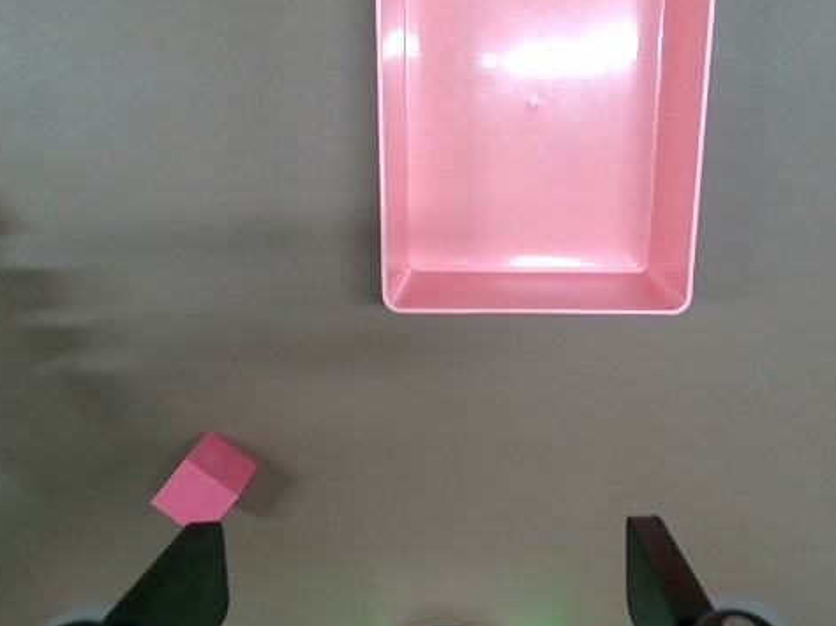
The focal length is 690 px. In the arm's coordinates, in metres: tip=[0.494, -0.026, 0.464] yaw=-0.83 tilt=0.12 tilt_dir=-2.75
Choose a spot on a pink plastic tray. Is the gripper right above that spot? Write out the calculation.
Pink plastic tray: pixel (388, 119)
Going straight down, the gripper lands at: (475, 229)
Gap right in the picture ≈ -0.063 m
Gap up in the picture ≈ 0.098 m
Picture right, in the arm's axes = (cos(yaw), sin(yaw)) = (cos(-0.83), sin(-0.83)) = (0.675, -0.738)
Picture up, in the arm's axes = (-sin(yaw), cos(yaw)) = (0.738, 0.675)
Move = gap right × picture right + gap up × picture up = -0.063 × (0.675, -0.738) + 0.098 × (0.738, 0.675) = (0.030, 0.113) m
Target = tip + move = (0.494, -0.026) + (0.030, 0.113) = (0.524, 0.087) m
Length of the move = √(0.030² + 0.113²) = 0.117 m
Lined up (within 0.02 m)? 0.117 ≥ 0.02, so no
